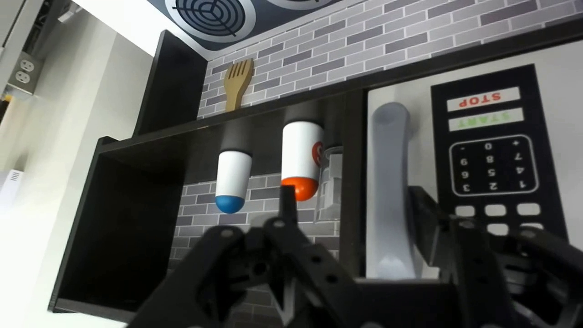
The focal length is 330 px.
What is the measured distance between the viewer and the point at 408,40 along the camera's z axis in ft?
1.145

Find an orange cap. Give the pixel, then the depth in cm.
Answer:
(305,187), 24.9 cm

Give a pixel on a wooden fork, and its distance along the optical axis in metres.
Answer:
(237,83), 0.472 metres

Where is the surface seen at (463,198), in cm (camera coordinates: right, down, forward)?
(8.4, 1.6, 16.4)

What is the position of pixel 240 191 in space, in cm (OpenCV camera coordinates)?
(-5.0, 2.5, 32.7)

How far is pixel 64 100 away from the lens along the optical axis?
786 mm

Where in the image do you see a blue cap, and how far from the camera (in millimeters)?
[230, 204], 321 millimeters

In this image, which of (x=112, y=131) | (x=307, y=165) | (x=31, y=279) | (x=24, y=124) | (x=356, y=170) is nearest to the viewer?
(x=356, y=170)

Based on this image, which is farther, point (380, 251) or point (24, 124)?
point (24, 124)

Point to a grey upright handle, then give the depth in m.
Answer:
(390, 191), 0.163 m

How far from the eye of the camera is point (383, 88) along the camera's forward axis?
0.208 meters

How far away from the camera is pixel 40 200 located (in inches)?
26.36

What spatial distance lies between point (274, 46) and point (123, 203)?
0.282 meters

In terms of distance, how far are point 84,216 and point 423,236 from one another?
1.138ft

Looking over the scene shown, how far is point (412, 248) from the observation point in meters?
0.152

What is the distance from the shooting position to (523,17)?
0.292 m

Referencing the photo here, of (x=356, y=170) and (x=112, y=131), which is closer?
(x=356, y=170)

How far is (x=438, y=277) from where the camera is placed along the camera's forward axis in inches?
5.80

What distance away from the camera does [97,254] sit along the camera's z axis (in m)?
0.359

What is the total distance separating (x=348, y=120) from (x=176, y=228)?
1.054 ft

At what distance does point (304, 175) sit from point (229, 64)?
0.322 meters
